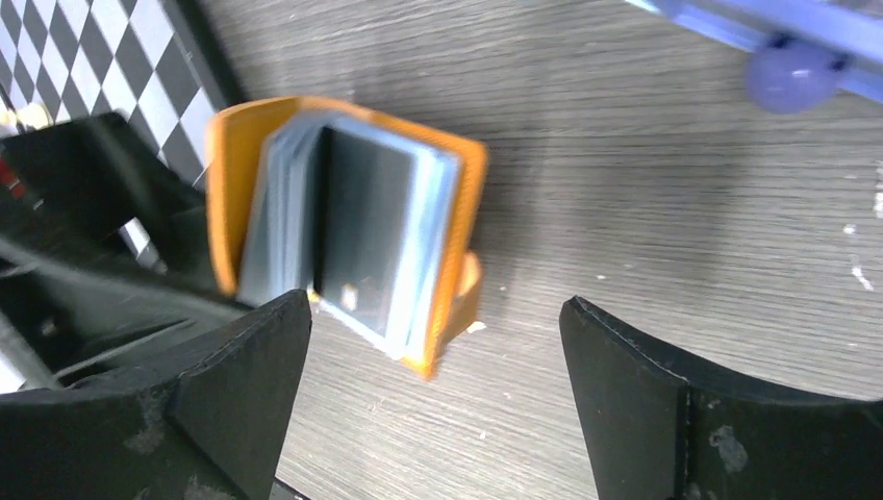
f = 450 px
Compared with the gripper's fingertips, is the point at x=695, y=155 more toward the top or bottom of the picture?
The point at x=695, y=155 is nearer the top of the picture than the gripper's fingertips.
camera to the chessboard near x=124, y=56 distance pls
The camera is 0.29 m from the chessboard.
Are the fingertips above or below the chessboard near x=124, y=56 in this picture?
In the picture, the fingertips are below the chessboard near x=124, y=56.
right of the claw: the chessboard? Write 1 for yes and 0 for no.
0
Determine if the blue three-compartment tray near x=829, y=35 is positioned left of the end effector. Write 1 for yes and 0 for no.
0
